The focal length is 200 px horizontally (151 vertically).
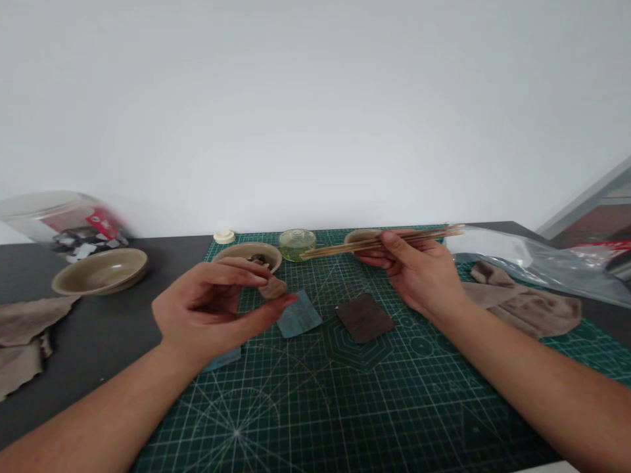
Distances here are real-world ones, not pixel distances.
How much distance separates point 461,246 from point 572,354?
22.6 centimetres

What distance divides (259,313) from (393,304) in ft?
0.790

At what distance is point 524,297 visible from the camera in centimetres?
31.9

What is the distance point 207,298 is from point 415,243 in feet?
0.733

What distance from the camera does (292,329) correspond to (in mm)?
277

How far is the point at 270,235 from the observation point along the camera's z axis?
46.9cm

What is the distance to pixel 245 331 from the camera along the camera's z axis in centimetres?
14.7

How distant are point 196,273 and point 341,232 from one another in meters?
0.376

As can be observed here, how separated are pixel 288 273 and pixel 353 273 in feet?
0.387

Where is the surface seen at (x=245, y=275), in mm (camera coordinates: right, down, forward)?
(-51, 38, 148)

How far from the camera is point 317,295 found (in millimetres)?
329

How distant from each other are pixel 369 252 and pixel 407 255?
4.3cm

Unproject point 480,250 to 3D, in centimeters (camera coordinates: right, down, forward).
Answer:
(30.5, 3.4, 37.9)

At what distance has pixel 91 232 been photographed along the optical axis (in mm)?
396

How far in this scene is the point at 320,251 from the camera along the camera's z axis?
0.789ft

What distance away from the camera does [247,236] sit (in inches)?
18.23

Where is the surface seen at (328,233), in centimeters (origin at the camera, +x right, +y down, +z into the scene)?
(3.0, -1.0, 48.0)

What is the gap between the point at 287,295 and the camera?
0.155m
